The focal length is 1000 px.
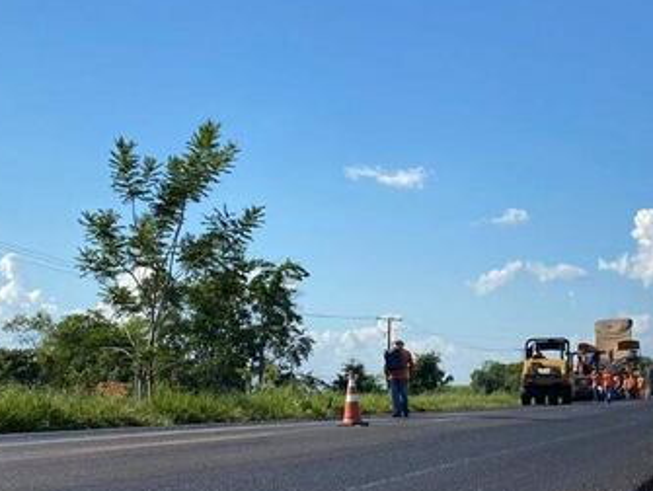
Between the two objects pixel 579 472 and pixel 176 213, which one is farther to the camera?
pixel 176 213

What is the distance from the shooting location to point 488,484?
25.7ft

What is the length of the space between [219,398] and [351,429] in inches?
318

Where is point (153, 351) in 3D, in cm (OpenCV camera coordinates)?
(-411, 255, 2371)

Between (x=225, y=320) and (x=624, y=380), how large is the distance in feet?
121

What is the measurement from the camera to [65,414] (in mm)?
17587

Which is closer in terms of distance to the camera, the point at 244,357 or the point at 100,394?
the point at 100,394

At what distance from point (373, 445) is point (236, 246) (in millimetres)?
13598

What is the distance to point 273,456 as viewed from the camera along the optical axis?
9.69 metres

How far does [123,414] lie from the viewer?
62.4ft

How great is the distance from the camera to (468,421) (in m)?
19.2

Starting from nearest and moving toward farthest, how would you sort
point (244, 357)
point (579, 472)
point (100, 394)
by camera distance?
point (579, 472), point (100, 394), point (244, 357)

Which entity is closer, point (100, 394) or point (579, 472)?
point (579, 472)

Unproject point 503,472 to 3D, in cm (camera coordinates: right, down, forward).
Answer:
(159, 204, 880)

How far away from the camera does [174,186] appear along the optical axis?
24.6 m

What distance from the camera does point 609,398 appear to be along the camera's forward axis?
51.1m

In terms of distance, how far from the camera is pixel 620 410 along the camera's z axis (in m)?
30.7

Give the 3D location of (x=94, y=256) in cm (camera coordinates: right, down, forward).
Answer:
(-556, 30, 2424)

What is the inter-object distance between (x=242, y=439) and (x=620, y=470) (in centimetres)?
504

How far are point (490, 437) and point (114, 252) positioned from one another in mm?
13077

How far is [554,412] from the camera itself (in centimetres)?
2767

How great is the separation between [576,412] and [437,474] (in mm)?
20291

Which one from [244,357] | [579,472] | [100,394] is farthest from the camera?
[244,357]
